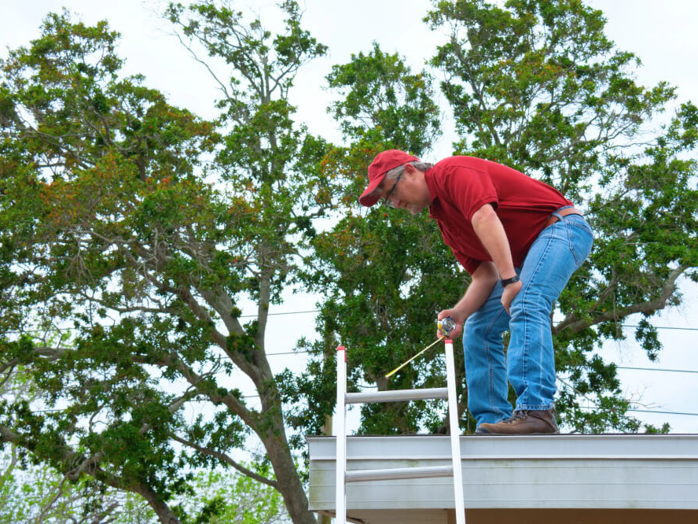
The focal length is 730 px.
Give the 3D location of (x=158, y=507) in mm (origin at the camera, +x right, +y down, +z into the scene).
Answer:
(-3223, 4141, 12361)

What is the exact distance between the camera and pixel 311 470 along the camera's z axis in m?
2.80

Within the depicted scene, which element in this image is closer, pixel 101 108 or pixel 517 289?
pixel 517 289

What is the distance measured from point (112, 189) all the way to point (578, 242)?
8.78m

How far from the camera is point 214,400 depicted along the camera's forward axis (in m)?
12.6

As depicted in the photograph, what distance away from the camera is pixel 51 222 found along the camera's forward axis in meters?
10.4

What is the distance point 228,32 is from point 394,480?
14.8 m

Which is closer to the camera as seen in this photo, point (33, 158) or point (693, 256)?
point (693, 256)

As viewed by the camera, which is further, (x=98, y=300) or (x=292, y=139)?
(x=292, y=139)

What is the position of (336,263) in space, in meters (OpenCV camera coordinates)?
(-0.20, 0.02, 11.74)

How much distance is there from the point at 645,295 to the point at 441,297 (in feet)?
11.7

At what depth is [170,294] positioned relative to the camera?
12.4 metres

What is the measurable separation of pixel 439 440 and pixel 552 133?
10.1 metres

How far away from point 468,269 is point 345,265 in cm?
824

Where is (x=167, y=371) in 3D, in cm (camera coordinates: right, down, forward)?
(-307, 186, 1238)

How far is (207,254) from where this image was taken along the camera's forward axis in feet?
36.6

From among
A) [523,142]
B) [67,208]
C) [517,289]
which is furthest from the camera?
[523,142]

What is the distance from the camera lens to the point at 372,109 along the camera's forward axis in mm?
13943

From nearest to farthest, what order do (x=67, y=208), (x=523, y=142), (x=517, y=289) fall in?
(x=517, y=289)
(x=67, y=208)
(x=523, y=142)

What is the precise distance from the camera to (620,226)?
1170cm

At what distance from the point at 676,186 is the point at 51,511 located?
18052 millimetres

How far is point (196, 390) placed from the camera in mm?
12413

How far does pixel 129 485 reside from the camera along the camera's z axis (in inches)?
443
